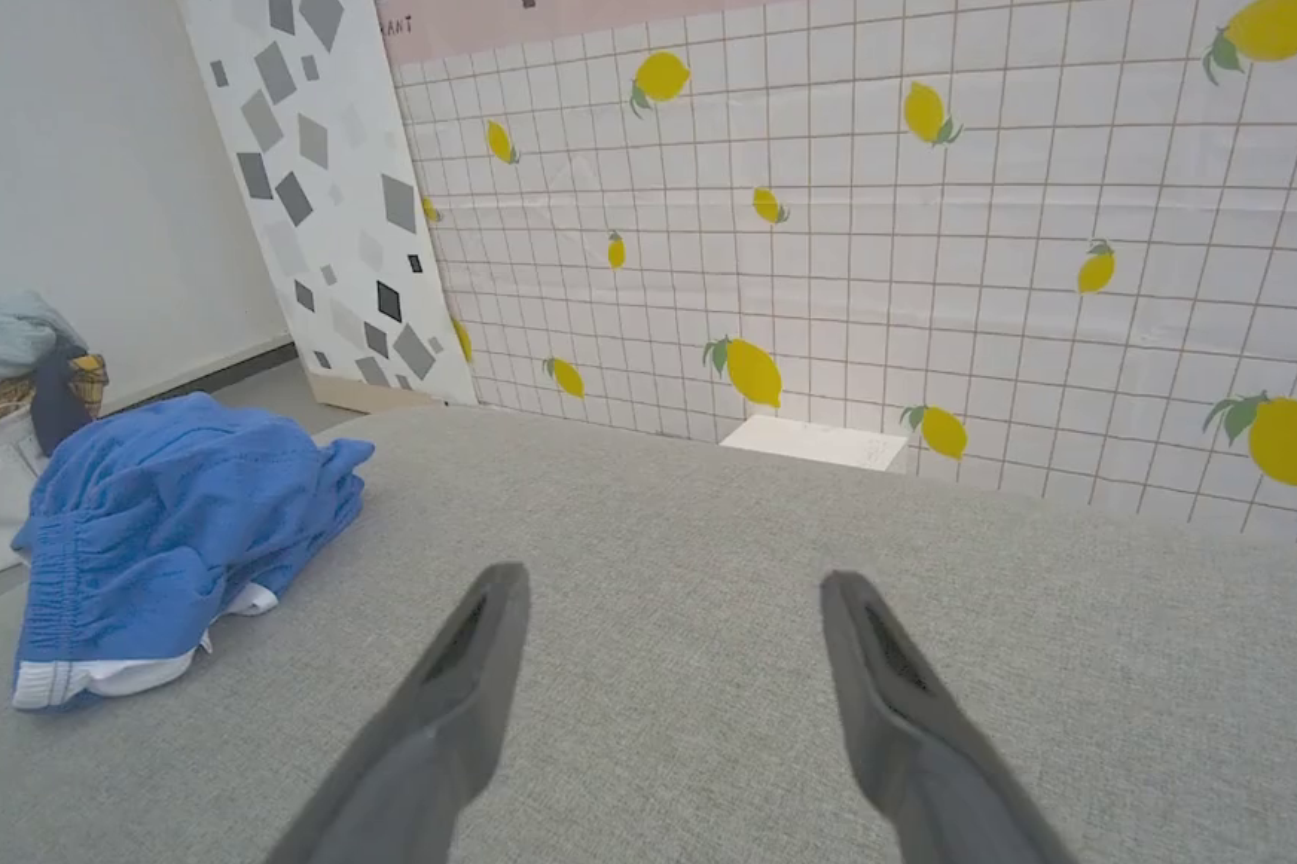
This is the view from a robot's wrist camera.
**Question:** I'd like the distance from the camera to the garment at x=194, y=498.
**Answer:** The camera is separated from the garment at x=194, y=498 by 32.4cm.

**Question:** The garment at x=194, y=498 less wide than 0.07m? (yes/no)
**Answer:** no

